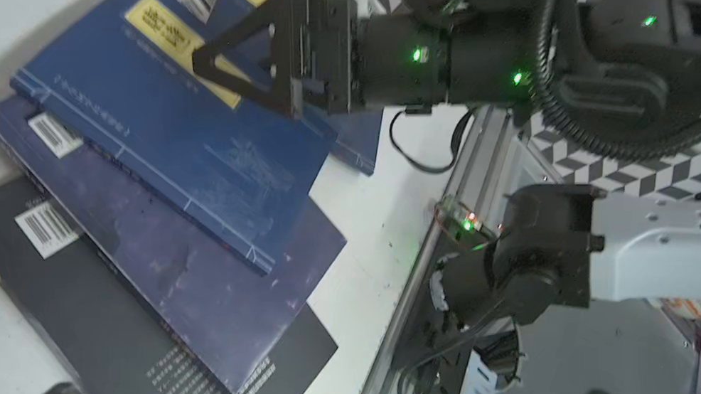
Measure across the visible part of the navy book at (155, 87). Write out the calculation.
Physical span: about 19.9 cm
Opposite edges: (72, 25), (308, 201)
Apparent span = sqrt((308 - 72)^2 + (201 - 25)^2) = 294 px
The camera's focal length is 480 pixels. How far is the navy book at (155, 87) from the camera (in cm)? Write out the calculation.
Distance from the camera = focal length * physical span / apparent span = 480 * 19.9 / 294 = 32.5 cm
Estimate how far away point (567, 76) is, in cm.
24.6
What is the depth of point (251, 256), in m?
0.32
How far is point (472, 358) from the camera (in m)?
0.45
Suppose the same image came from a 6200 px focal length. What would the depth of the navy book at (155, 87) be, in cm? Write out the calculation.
Distance from the camera = focal length * physical span / apparent span = 6200 * 19.9 / 294 = 419.7 cm
